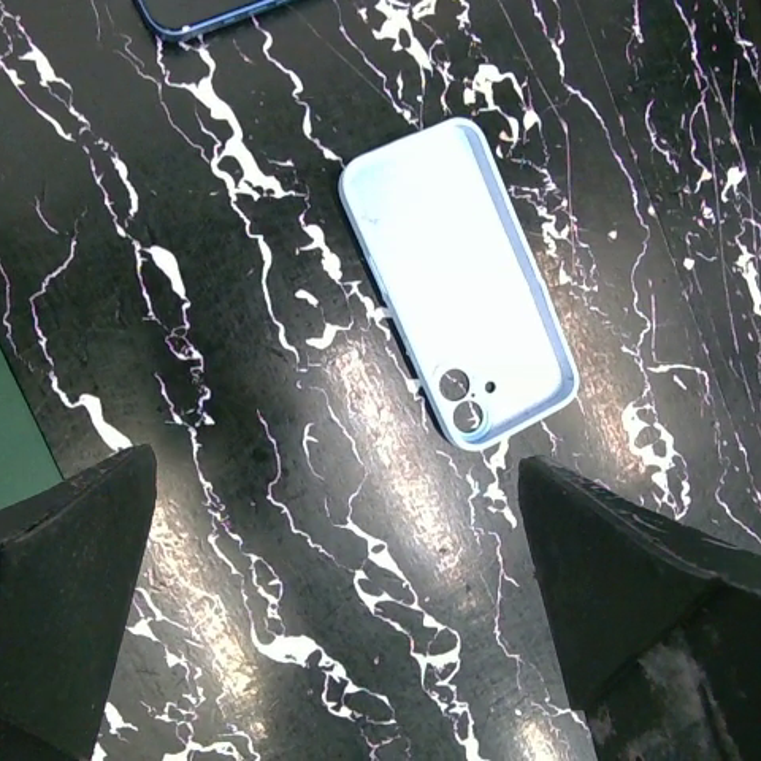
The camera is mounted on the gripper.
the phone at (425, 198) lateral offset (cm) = right by 3.8
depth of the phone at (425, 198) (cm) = 29.8
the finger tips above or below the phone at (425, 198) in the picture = below
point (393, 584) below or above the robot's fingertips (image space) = below
